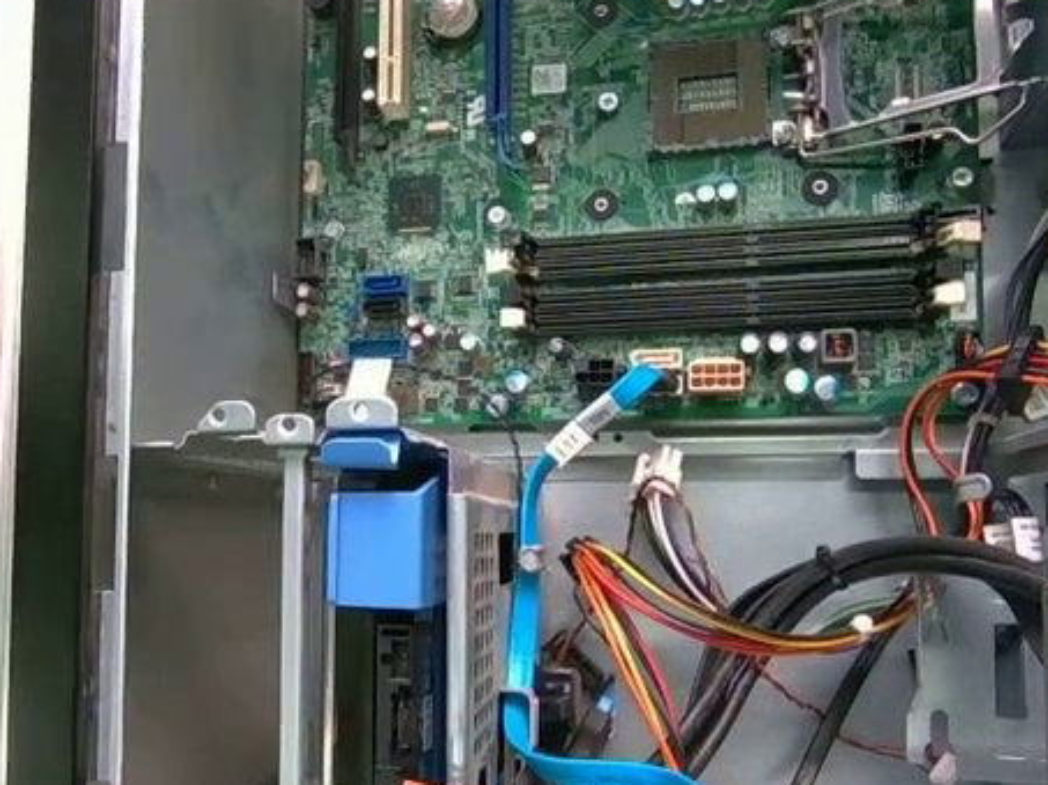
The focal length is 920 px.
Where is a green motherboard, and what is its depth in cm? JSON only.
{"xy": [565, 228], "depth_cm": 34.5}
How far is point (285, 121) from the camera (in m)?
0.367
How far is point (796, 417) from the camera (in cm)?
32.6
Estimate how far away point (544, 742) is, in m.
0.315
